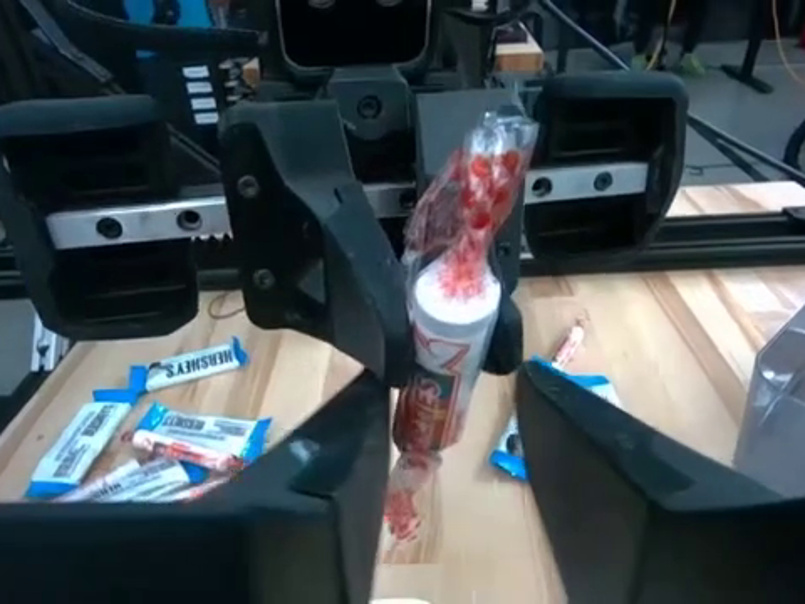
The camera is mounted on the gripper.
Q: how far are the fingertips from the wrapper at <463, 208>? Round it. The gap is 4 centimetres.
